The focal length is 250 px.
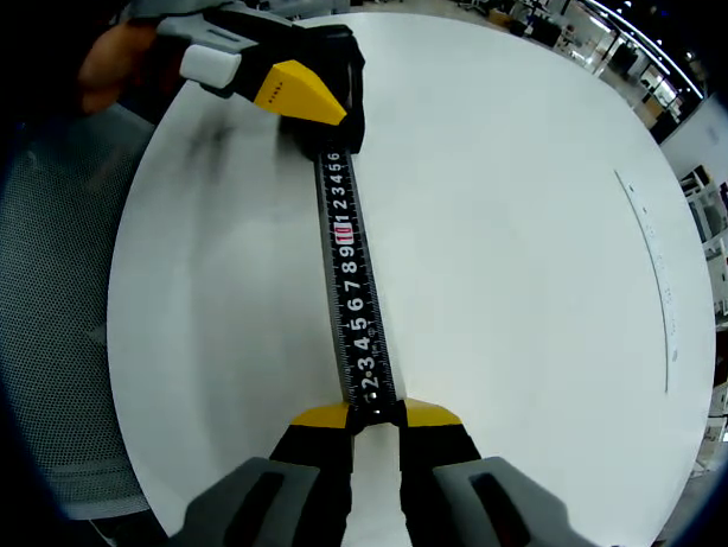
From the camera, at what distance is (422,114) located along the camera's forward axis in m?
0.183

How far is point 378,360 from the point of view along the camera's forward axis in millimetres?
109

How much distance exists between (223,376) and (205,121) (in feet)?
0.800

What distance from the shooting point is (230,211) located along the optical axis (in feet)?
0.509

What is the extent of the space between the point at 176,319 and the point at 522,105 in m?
0.393

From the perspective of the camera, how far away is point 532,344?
0.427 ft

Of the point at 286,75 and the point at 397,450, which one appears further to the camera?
the point at 397,450

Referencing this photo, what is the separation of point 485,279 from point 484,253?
0.056 ft

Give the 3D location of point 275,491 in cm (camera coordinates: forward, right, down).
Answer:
(4.4, -2.3, 5.6)

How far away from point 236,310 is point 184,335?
0.046 metres

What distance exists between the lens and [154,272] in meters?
0.143

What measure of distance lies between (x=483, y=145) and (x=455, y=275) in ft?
0.401

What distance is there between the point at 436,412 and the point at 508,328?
0.077 metres

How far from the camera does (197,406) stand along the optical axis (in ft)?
0.388

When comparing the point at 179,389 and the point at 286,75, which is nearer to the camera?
the point at 286,75

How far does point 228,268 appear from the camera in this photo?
0.471 ft

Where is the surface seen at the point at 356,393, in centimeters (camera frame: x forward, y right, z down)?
(10.3, -0.4, 5.3)

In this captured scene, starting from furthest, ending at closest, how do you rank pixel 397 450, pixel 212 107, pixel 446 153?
pixel 212 107
pixel 446 153
pixel 397 450

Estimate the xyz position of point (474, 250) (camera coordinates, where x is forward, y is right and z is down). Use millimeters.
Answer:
(147, 69, -15)

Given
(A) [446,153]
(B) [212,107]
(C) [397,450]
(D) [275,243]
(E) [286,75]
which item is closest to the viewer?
(E) [286,75]

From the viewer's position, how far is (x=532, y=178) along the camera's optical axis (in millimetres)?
167

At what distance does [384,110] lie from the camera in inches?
7.21

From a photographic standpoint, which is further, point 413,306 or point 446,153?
point 446,153
